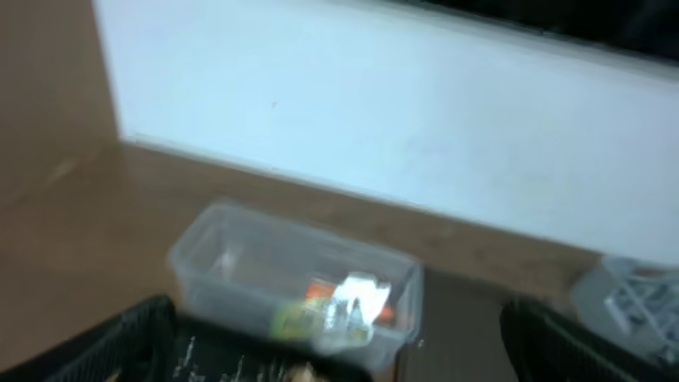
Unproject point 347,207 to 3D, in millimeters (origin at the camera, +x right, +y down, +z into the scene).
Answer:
(11, 33, 725)

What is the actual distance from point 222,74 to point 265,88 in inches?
3.45

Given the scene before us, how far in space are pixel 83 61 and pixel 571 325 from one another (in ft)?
2.691

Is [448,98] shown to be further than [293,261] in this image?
Yes

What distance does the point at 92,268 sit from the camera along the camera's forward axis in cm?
49.9

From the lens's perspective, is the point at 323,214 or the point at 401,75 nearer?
the point at 401,75

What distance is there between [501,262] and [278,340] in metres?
0.451

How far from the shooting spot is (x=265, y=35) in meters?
0.611

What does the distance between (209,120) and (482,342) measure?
0.651m

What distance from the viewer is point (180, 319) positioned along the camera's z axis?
430 mm

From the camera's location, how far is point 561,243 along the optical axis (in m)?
0.755

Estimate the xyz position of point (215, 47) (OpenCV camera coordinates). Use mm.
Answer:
(-234, -268, 635)

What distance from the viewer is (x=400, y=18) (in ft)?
1.855

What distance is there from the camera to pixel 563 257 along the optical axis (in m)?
0.719

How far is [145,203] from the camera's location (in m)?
0.628

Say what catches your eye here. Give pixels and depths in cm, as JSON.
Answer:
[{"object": "tub", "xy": [228, 255], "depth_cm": 55.3}]

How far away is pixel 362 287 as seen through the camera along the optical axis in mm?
497

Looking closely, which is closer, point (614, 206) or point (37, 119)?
point (37, 119)
